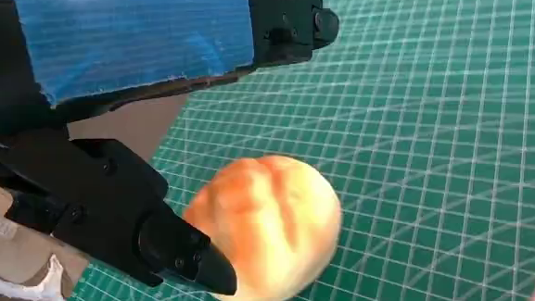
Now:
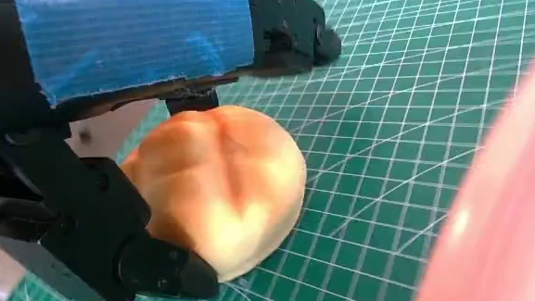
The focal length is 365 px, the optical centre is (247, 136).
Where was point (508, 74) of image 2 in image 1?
[492, 131]
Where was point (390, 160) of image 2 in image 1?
[398, 204]
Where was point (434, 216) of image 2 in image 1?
[436, 256]
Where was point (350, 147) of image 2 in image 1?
[363, 189]
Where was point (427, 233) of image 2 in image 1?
[431, 271]
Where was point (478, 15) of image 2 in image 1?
[468, 68]
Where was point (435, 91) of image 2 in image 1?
[433, 141]
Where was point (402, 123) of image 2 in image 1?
[407, 169]
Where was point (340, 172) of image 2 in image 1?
[356, 212]
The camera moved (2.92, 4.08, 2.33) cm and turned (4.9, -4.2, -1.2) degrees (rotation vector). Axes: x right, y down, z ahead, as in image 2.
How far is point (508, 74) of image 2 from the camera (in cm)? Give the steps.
In image 1: (492, 131)
Lens distortion: small
Without the rotation = (492, 131) rotated by (-4.9, 4.2, 1.2) degrees = (534, 169)
Disparity in y = 169 - 74 = 95 px
Pixels from centre = 169 - 136 = 33 px
Depth = (focal length · move down - pixels from centre · move ahead) / disparity = (365 · 4.08 - 33 · 2.33) / 95 = (1489.2 - 76.89) / 95 = 1412.31 / 95 = 14.9 cm
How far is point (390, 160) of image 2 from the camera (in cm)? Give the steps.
In image 1: (398, 204)
Lens distortion: small
Without the rotation = (398, 204) rotated by (-4.9, 4.2, 1.2) degrees = (432, 244)
Disparity in y = 244 - 160 = 84 px
Pixels from centre = 244 - 136 = 108 px
Depth = (focal length · move down - pixels from centre · move ahead) / disparity = (365 · 4.08 - 108 · 2.33) / 84 = (1489.2 - 251.64) / 84 = 1237.56 / 84 = 14.7 cm
